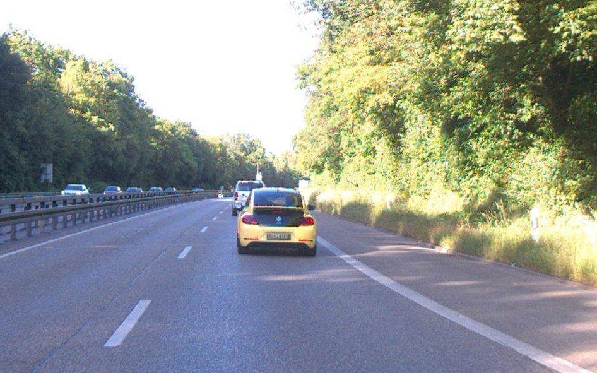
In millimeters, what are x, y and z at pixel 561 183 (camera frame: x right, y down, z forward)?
(7548, -60, 29461)

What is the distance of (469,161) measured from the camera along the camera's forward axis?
39.3m

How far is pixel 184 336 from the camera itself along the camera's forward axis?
33.9 ft

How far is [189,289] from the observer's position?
14.9 metres

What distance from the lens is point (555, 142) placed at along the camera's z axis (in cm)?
3384

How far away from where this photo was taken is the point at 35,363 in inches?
342

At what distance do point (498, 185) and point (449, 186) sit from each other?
6.44m

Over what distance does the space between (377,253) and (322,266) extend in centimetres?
446

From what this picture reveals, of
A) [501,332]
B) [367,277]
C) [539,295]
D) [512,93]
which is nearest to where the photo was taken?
[501,332]

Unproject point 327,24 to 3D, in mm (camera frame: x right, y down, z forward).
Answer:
(904, -4744, 31364)

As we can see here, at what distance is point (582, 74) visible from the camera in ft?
109

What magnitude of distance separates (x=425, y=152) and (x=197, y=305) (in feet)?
115

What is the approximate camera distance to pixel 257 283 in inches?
633

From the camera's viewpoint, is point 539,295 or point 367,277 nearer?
point 539,295

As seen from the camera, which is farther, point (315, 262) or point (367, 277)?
point (315, 262)

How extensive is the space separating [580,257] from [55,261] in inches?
379

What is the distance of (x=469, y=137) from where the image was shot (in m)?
39.0

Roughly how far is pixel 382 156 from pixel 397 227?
2155 cm

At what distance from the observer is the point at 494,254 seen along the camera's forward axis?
2338cm

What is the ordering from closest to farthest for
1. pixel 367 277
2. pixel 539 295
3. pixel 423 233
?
pixel 539 295
pixel 367 277
pixel 423 233

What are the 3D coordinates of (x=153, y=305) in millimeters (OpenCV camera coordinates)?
(-1858, 1446, 12986)

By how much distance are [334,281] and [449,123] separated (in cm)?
2377

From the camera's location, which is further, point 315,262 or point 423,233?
point 423,233
